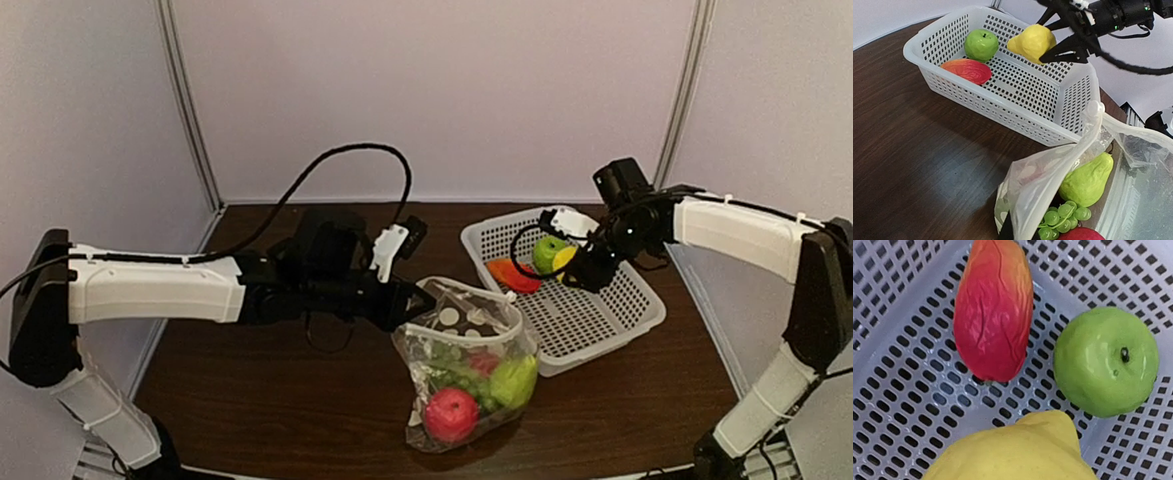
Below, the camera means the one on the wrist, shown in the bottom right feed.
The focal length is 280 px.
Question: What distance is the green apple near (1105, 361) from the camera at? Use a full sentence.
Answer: In camera coordinates, the green apple near (1105, 361) has a depth of 0.169 m.

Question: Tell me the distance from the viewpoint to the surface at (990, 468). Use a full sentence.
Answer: From the viewpoint of this photo, the surface at (990, 468) is 0.070 m away.

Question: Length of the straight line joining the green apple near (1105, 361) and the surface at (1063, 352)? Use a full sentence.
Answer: The estimated distance from the surface at (1063, 352) to the green apple near (1105, 361) is 0.032 m.

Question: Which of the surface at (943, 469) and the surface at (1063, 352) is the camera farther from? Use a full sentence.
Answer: In this photo, of the surface at (943, 469) and the surface at (1063, 352), the more distant one is the surface at (1063, 352).

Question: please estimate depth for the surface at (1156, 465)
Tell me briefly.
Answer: The depth of the surface at (1156, 465) is 0.174 m.

